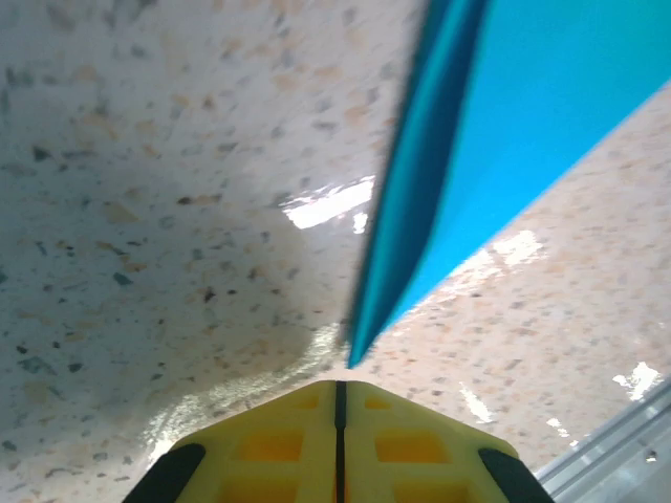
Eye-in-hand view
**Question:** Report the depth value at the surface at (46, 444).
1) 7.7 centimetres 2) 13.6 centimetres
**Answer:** 1

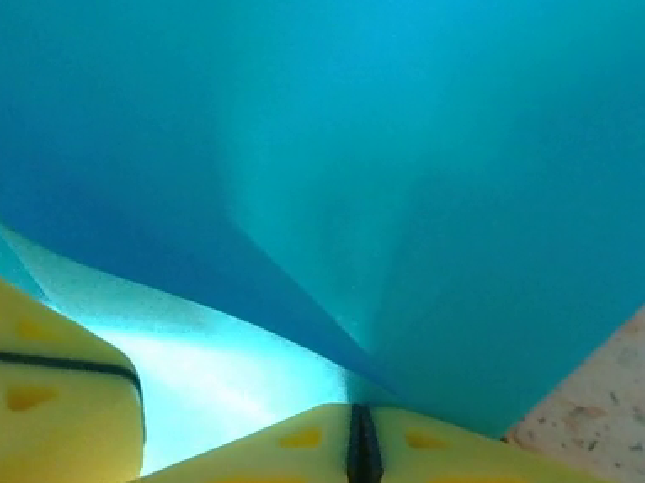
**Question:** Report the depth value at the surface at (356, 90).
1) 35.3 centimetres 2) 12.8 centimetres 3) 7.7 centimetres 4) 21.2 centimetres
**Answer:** 3

